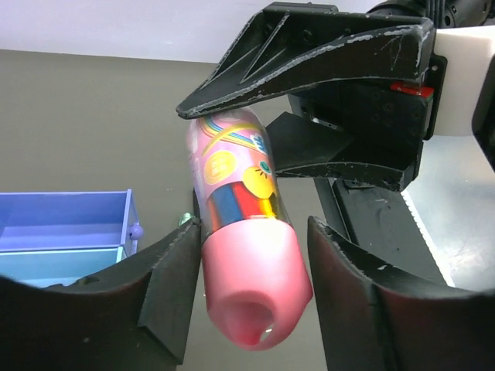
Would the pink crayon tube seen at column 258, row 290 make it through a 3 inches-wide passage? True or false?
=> True
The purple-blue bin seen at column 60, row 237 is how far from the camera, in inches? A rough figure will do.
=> Looks like 15 inches.
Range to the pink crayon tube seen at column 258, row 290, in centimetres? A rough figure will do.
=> Its depth is about 11 centimetres.
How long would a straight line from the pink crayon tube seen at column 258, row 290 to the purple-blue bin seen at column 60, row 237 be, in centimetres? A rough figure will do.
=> 38 centimetres or so.
